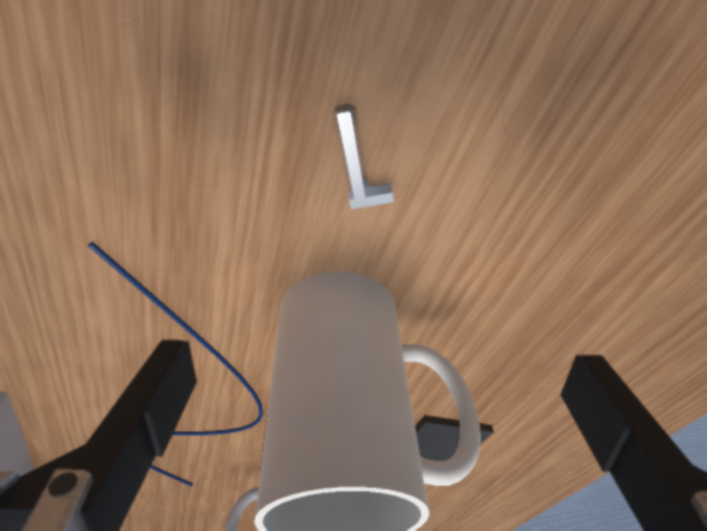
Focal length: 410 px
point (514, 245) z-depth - 22.5 cm
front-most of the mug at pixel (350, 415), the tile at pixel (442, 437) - the mug
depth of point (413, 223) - 21.2 cm
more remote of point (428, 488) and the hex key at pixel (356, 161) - point (428, 488)
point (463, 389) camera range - 22.2 cm
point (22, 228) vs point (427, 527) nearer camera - point (22, 228)
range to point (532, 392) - 32.7 cm
